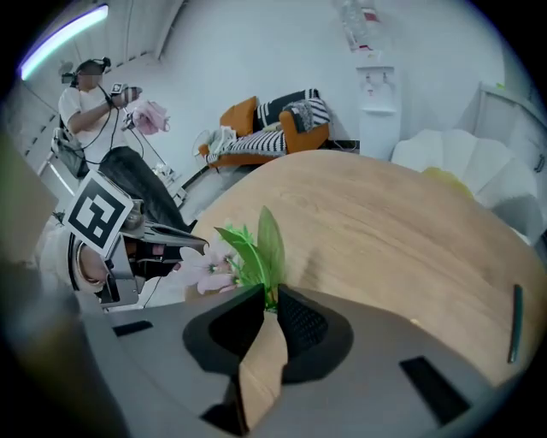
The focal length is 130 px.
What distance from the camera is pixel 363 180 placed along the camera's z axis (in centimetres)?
21.1

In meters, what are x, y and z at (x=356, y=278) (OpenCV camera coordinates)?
(0.098, 0.065, 0.128)

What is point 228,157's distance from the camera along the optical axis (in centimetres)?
139.6

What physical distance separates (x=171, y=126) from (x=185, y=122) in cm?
26.2

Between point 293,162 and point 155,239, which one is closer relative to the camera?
point 155,239

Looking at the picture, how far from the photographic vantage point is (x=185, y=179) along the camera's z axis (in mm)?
2180

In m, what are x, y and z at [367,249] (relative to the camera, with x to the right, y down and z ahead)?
(0.121, 0.034, 0.142)

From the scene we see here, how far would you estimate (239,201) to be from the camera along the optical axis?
0.319 metres

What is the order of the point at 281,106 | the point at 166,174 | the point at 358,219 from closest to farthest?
the point at 358,219 → the point at 281,106 → the point at 166,174

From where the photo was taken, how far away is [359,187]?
206 mm

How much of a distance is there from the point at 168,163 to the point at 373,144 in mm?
2849

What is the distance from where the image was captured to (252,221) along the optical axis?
25.3 centimetres

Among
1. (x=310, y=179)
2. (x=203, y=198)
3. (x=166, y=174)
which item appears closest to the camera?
(x=310, y=179)

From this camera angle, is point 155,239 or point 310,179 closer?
point 155,239

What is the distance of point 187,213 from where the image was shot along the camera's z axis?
154.6cm

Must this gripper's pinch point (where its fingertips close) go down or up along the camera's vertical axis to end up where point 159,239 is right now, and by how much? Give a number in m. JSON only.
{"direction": "up", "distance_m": 0.032}

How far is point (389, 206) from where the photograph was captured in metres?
0.161

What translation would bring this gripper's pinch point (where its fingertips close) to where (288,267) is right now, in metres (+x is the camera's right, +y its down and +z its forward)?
(0.029, 0.008, 0.063)

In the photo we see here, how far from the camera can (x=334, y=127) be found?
1067mm

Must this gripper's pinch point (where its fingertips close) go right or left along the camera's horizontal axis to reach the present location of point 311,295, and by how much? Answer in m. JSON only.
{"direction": "right", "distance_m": 0.036}

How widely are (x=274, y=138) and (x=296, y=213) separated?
932mm

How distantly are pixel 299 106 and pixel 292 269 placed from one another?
39.08 inches

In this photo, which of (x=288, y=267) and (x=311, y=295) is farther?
(x=288, y=267)

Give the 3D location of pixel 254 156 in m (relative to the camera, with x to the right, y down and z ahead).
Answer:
(-0.168, -0.621, 1.124)

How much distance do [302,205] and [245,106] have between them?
5.824ft

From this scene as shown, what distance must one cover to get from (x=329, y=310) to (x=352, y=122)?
1.498 m

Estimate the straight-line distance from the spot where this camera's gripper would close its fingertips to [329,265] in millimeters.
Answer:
90
